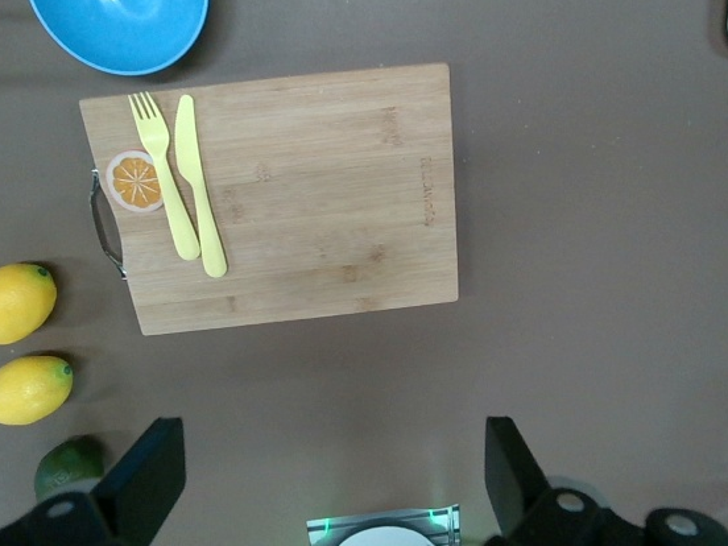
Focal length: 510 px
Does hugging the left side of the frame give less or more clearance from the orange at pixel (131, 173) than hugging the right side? less
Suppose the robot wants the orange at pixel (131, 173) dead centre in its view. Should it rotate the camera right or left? left
